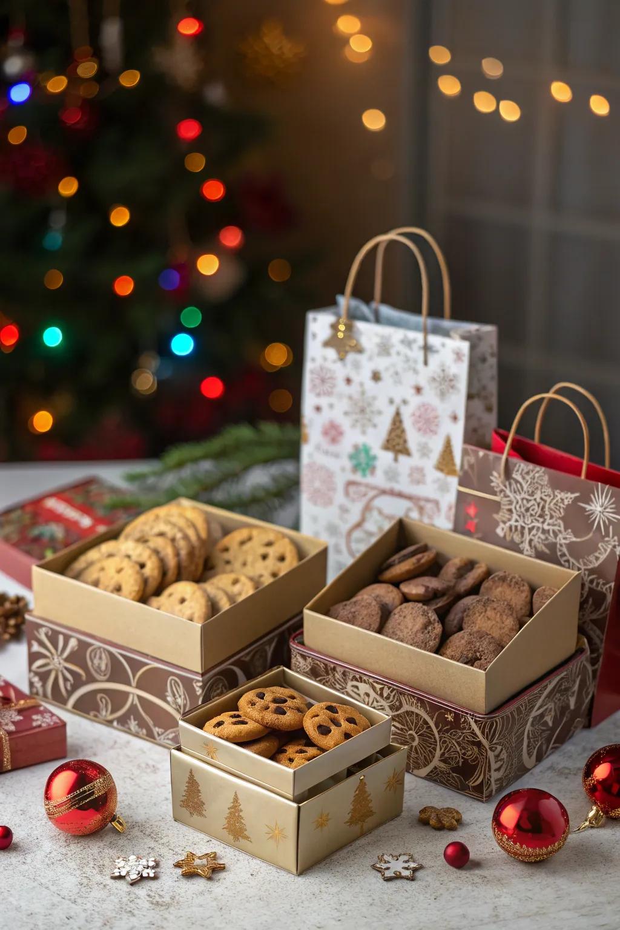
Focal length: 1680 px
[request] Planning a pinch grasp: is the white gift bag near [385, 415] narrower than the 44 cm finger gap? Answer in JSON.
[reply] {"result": true}
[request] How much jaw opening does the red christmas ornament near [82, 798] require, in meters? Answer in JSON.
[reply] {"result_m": 0.057}
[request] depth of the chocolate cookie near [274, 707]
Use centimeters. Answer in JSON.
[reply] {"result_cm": 127.2}
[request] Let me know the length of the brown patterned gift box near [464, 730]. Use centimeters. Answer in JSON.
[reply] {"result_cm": 23.0}
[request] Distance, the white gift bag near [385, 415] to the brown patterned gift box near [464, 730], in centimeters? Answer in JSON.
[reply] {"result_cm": 38.4}
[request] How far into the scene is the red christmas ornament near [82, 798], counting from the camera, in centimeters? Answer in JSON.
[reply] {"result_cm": 126.5}
